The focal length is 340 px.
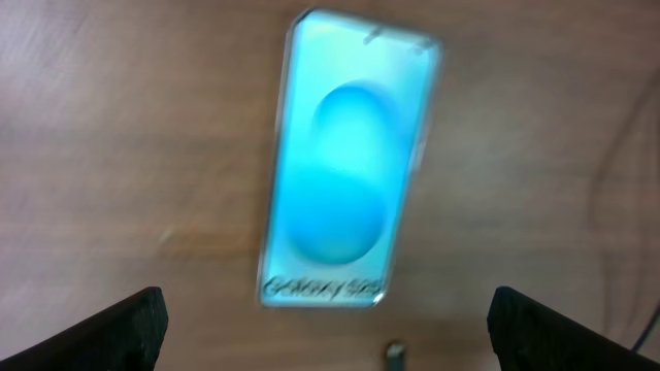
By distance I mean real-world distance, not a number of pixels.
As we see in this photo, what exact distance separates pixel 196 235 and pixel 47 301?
0.247 ft

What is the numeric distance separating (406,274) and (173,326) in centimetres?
13.5

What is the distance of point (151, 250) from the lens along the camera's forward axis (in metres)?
0.163

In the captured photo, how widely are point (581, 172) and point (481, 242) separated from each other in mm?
82

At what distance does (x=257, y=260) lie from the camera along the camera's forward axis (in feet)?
0.586

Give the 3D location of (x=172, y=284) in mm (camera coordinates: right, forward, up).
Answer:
(-81, 171, -51)

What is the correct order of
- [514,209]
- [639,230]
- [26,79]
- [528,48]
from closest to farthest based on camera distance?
[26,79] < [528,48] < [514,209] < [639,230]

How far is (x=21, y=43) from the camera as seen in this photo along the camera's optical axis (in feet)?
0.422

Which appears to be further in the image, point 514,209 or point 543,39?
point 514,209

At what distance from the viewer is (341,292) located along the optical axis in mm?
187

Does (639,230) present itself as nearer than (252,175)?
No

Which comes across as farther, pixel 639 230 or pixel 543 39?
pixel 639 230

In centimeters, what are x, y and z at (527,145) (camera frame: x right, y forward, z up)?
(11.9, 20.0, 2.5)

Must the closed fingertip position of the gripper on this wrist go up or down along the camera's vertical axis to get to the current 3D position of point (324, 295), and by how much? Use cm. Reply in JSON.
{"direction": "down", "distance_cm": 2.6}

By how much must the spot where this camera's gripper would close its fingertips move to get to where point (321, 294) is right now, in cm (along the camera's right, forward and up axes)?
(-0.4, 8.9, -2.6)

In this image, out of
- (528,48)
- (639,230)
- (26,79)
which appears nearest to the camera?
(26,79)

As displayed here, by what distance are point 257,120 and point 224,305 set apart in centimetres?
10.2

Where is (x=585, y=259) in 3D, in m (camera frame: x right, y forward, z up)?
(0.186, 0.242, -0.053)

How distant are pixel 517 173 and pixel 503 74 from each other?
61 millimetres

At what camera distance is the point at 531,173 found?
20.7 centimetres

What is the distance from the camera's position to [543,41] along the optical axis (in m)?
0.183

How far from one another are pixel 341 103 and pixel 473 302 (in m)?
0.165

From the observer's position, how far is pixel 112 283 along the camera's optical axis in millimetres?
163

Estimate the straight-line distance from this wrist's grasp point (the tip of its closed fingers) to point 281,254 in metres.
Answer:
0.080

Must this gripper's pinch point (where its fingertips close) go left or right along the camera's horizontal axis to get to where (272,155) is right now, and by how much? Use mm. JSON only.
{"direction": "left", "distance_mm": 27}

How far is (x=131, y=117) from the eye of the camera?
0.145m

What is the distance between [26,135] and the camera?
0.137m
